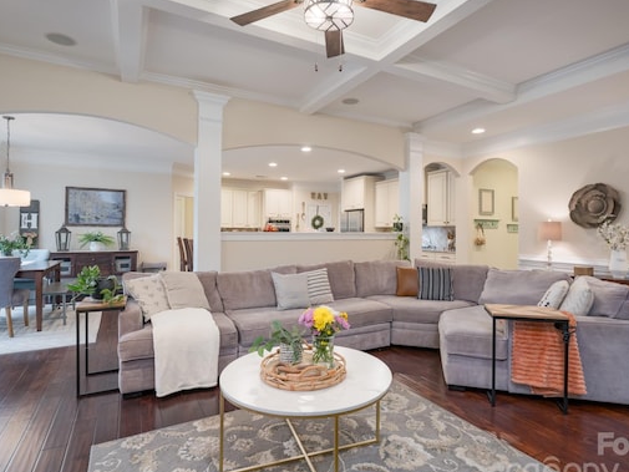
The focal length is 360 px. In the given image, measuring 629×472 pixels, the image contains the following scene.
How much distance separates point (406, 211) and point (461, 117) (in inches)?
59.2

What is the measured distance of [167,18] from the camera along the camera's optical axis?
278 cm

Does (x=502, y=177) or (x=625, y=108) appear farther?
(x=502, y=177)

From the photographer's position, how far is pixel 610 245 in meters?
4.08

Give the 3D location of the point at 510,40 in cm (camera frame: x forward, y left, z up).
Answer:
(297, -163, 163)

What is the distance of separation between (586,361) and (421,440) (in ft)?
4.88

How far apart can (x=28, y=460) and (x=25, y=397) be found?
3.19 ft

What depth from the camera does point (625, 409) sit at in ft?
8.23

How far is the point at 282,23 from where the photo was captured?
2.81 m

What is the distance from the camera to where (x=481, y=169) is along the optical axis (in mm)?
6474

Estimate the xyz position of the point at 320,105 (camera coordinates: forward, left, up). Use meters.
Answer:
(4.28, -0.08, 1.54)

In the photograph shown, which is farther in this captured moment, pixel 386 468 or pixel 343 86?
pixel 343 86

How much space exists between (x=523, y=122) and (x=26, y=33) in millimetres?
5409

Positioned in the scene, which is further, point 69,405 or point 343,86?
point 343,86

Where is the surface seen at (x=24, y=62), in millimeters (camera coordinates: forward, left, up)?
(3354, 2586, 1547)

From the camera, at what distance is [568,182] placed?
15.2 feet

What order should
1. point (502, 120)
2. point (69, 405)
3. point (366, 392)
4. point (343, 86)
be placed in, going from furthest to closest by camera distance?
point (502, 120)
point (343, 86)
point (69, 405)
point (366, 392)

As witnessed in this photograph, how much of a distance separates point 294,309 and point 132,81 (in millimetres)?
2807

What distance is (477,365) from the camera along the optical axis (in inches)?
111

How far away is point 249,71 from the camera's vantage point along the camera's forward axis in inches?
145

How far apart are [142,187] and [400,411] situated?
6994mm

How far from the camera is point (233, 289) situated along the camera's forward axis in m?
3.75

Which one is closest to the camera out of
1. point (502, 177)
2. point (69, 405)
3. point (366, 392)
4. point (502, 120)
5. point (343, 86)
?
point (366, 392)
